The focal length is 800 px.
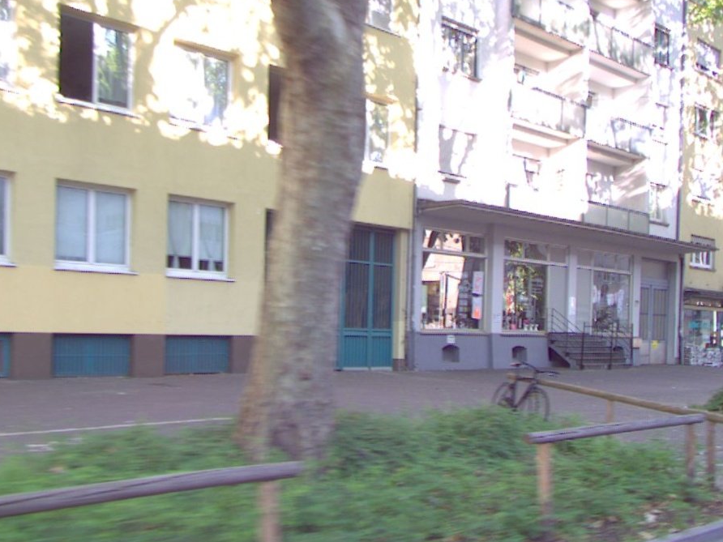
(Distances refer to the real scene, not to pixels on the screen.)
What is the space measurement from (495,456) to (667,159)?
29115 millimetres

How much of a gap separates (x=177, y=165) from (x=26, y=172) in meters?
3.45

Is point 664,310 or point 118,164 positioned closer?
point 118,164

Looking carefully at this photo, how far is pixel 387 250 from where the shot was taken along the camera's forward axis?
23421 millimetres

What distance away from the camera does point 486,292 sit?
84.0 ft

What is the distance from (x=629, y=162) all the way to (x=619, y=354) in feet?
27.8

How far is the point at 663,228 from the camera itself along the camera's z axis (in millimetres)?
33265

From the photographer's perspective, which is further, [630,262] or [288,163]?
[630,262]

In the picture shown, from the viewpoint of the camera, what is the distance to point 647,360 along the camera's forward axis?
2865cm

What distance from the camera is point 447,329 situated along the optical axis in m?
24.1

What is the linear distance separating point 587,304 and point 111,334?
18.2 metres

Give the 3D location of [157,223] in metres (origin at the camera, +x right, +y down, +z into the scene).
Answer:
(-4.50, -1.02, 17.65)

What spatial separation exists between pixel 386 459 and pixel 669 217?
97.4 ft

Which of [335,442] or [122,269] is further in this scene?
[122,269]

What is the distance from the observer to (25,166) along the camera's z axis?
1574cm

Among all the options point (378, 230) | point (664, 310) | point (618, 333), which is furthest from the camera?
point (664, 310)

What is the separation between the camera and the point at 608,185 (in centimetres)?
3220

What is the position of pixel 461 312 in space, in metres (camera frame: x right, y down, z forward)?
(3.17, 1.29, 25.87)

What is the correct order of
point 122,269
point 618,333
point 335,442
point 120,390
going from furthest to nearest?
point 618,333, point 122,269, point 120,390, point 335,442

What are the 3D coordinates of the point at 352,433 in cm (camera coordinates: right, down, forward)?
(-8, 139, 704)

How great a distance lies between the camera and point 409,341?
912 inches

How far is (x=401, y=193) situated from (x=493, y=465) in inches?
607

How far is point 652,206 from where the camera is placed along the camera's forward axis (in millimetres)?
31709
